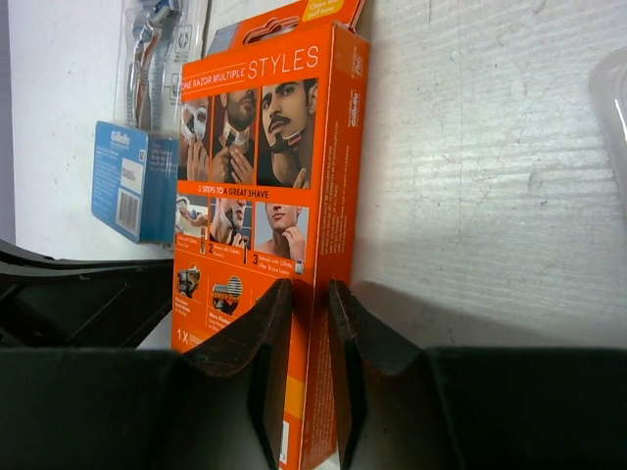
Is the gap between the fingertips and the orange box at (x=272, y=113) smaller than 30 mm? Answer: No
